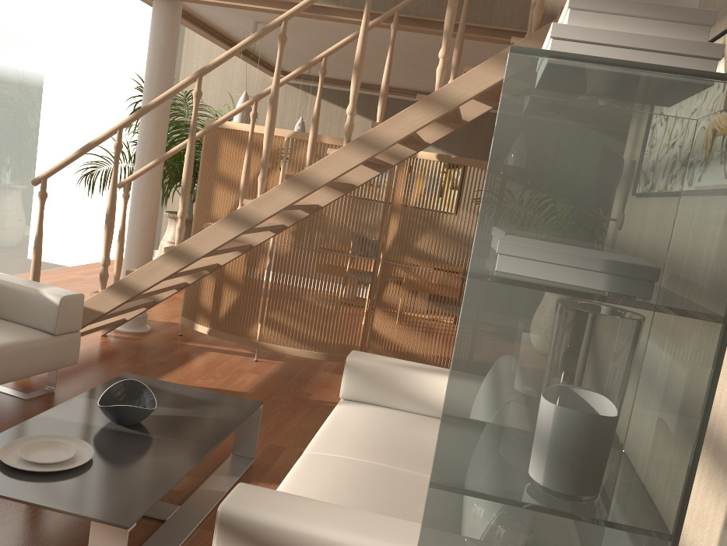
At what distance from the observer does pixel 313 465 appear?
2.40 m

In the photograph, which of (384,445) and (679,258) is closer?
(679,258)

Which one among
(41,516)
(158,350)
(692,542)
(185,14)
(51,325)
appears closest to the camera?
(692,542)

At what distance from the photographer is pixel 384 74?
4.42 metres

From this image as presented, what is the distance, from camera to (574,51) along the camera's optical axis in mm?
971

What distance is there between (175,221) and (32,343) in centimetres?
400

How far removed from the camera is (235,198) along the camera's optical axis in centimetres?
490

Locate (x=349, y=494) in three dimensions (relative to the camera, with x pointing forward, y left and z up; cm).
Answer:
(220, 4, -71)

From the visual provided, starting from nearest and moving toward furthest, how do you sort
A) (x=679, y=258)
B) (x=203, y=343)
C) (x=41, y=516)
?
1. (x=679, y=258)
2. (x=41, y=516)
3. (x=203, y=343)

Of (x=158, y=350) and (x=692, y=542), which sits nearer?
(x=692, y=542)

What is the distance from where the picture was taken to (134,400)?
285 cm

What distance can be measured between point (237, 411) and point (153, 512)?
56cm

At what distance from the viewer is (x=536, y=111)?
0.94m

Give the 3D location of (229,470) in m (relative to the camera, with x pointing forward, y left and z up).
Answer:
(3.10, 0.60, -0.89)

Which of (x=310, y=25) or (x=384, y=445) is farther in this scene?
(x=310, y=25)

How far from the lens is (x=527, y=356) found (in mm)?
977

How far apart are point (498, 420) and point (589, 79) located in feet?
1.60

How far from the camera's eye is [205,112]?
8381mm

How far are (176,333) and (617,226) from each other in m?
4.78

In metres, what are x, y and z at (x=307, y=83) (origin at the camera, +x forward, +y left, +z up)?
(8.11, 0.65, 2.21)

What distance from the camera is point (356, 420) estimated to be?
9.54 feet

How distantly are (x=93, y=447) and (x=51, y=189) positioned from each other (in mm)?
5015

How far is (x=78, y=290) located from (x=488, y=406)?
19.6 ft
